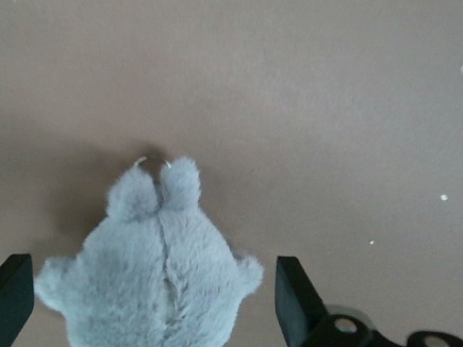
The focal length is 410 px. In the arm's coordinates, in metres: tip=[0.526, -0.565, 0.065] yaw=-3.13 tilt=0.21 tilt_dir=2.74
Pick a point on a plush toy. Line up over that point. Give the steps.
Plush toy: pixel (155, 288)
Going straight down, the gripper lands at: (153, 276)
Offset right in the image ≈ 0.001 m
Offset up in the image ≈ -0.005 m
Image right, in the arm's axes = (cos(yaw), sin(yaw)) = (cos(-3.13), sin(-3.13)) = (-1.000, -0.012)
Image up, in the arm's axes = (-sin(yaw), cos(yaw)) = (0.012, -1.000)
Move = offset right × image right + offset up × image up = 0.001 × (-1.000, -0.012) + (-0.005) × (0.012, -1.000) = (-0.001, 0.005) m
Target = tip + move = (0.526, -0.565) + (-0.001, 0.005) = (0.525, -0.560) m
Distance to move = √((-0.001)² + 0.005²) = 0.005 m
Lined up before moving (within 0.02 m)? 0.005 < 0.02, so yes
